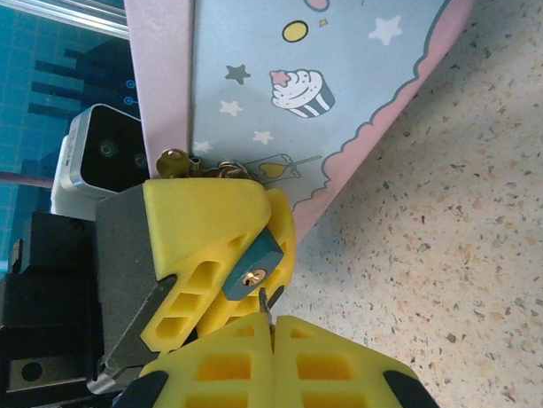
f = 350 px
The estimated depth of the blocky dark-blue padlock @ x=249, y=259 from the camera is 10.8 centimeters.
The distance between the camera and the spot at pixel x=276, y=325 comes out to 8.4 centimeters.
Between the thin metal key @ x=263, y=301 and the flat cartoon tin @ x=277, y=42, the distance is 8.7 centimeters.
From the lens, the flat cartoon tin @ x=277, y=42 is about 7.1 centimeters away.
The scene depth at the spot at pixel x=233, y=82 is 8.3 centimeters.
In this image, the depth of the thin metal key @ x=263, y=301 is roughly 12.4 centimeters.
